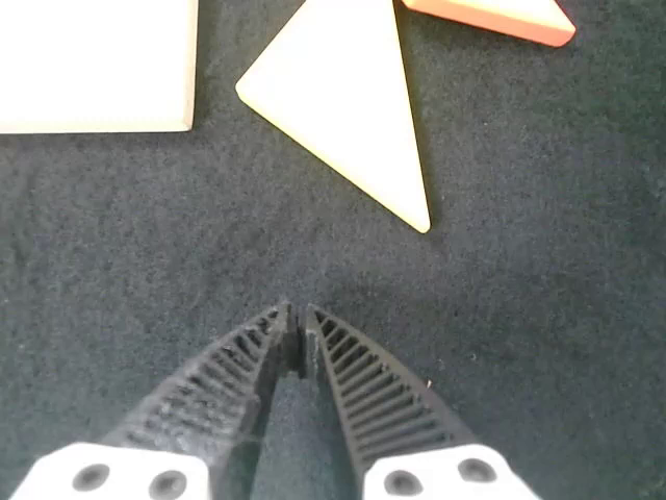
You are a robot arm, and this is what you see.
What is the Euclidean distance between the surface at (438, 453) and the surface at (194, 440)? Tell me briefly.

I'd say 0.042 m.

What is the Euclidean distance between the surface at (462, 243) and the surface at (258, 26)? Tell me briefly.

I'd say 0.094 m.

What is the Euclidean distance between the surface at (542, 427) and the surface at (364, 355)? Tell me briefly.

I'd say 0.067 m.

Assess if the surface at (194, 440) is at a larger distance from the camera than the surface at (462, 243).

Nope.

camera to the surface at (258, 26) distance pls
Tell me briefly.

Roughly 0.150 m.

